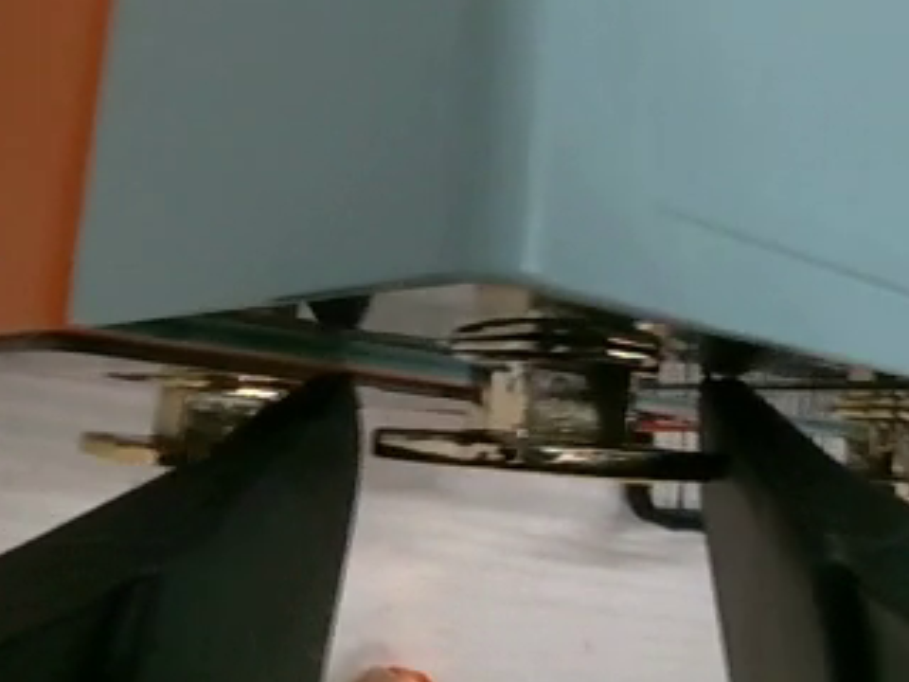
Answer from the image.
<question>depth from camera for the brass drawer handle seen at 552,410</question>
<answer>0.121 metres</answer>
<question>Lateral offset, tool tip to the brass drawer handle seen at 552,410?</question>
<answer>right by 0.005 metres</answer>
